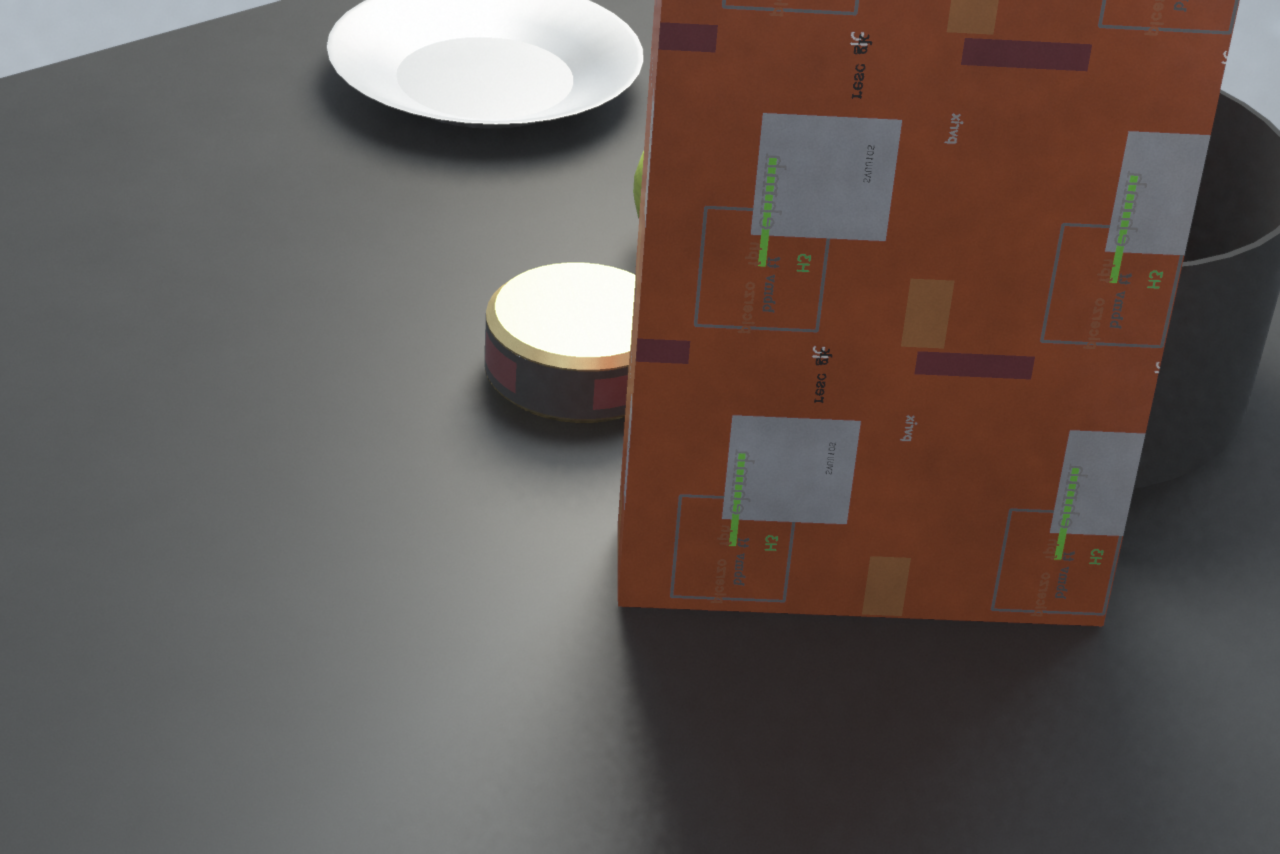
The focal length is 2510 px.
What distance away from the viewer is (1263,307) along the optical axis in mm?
1071

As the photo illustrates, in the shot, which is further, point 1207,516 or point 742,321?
point 1207,516

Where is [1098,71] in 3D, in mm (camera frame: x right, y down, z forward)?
(158, -122, 863)

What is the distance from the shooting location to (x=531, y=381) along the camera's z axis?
108.9 centimetres

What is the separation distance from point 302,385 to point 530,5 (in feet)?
1.224

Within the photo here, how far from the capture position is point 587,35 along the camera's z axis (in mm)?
1380

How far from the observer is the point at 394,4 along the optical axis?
138.6 cm

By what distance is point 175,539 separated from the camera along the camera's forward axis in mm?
1016

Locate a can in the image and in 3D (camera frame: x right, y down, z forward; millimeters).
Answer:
(562, 341), at (-34, -37, 1089)

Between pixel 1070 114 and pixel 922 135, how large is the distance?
0.052 metres

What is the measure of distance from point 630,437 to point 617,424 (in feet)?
0.498

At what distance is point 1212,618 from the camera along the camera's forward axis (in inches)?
40.00

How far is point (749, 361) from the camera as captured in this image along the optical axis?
36.64 inches

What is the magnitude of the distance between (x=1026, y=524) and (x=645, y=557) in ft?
0.489

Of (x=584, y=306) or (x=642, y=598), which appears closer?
(x=642, y=598)

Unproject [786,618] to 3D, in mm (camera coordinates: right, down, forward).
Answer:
(58, 76, 999)

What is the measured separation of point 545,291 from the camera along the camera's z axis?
1122 millimetres

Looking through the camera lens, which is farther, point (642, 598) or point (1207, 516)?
point (1207, 516)
